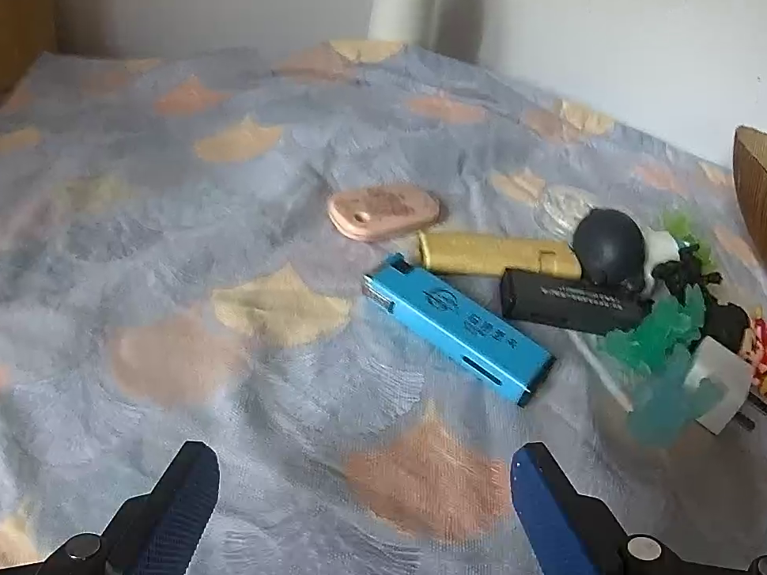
Q: Give the true size of the blue lighter at (494, 351) along its longest axis. I need it in centimeters. Roughly is fine.
A: 8
Q: Which one is less deep in the scene, the patterned cloth at (126, 273) or the brown pen holder at (11, 26)?
A: patterned cloth
